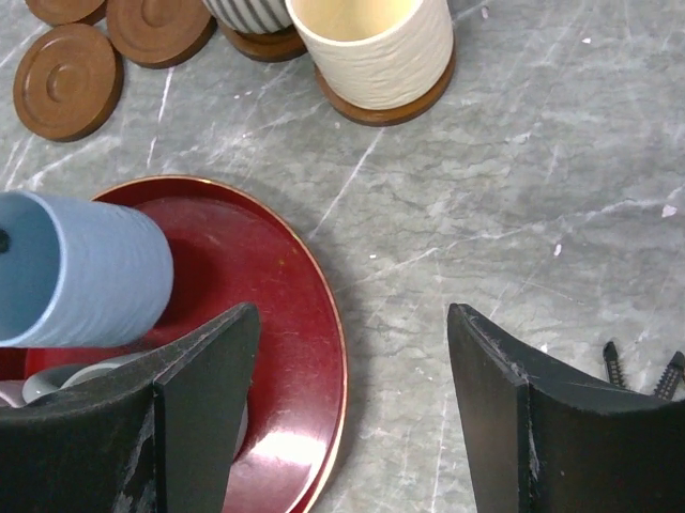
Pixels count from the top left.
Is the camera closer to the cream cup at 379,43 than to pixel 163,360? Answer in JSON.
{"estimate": false}
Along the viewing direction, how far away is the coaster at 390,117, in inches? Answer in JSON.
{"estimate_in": 13}
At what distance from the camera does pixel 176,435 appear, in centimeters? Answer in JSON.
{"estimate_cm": 9}
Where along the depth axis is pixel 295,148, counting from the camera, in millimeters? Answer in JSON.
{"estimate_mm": 371}
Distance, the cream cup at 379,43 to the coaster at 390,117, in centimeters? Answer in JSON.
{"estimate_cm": 8}
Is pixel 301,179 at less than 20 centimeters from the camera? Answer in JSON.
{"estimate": false}
